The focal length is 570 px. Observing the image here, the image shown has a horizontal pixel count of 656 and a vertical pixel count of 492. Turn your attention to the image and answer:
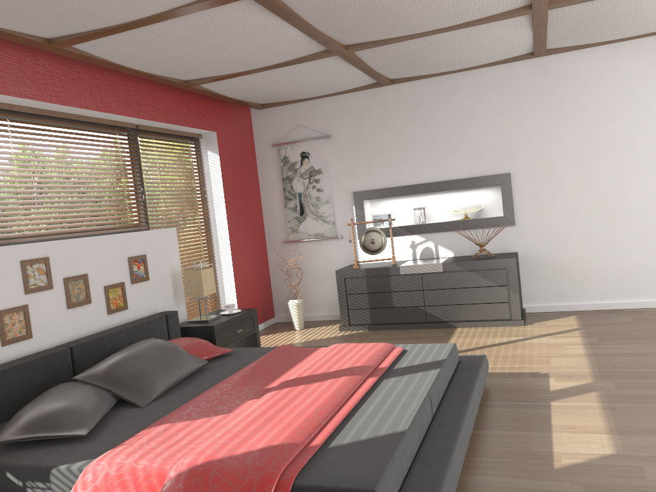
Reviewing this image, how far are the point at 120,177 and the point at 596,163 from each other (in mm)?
4191

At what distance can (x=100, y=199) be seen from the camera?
435 cm

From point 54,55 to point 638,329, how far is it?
4.74m

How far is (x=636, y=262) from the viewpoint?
17.0 feet

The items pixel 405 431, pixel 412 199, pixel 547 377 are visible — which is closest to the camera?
pixel 405 431

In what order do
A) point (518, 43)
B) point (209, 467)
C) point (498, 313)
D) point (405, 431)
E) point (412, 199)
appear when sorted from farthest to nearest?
point (412, 199)
point (498, 313)
point (518, 43)
point (405, 431)
point (209, 467)

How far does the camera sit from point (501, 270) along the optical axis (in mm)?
5055

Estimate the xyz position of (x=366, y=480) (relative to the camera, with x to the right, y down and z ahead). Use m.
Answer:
(0.13, 0.76, 1.84)

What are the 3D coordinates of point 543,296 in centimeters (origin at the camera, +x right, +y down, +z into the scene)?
(208, 49, 548)

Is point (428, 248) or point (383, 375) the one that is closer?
point (383, 375)

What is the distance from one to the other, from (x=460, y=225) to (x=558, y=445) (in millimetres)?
3259

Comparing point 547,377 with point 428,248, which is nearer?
point 547,377

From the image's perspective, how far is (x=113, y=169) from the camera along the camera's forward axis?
449 cm

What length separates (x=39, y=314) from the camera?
3399 millimetres

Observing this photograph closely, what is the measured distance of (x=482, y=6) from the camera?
351 centimetres

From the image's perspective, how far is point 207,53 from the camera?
3761mm

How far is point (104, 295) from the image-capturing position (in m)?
3.91

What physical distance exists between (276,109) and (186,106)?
4.33 feet

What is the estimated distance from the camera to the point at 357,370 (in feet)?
9.64

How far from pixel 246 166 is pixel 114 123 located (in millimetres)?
1843

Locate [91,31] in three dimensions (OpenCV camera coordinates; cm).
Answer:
(-136, -123, 327)

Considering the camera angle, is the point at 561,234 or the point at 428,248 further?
the point at 428,248

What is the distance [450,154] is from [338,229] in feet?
4.62
